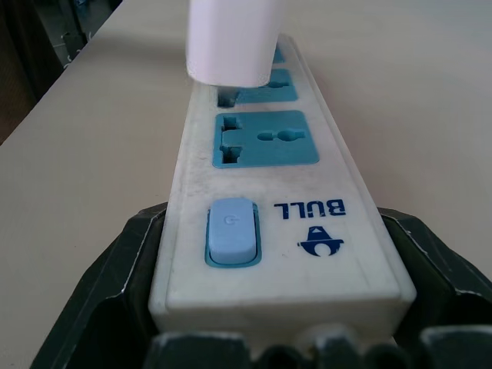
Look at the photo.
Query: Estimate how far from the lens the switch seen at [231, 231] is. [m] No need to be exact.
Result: 0.07 metres
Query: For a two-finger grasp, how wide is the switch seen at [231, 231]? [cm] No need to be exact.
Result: 1 centimetre
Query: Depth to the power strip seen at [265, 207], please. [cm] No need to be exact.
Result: 8 centimetres
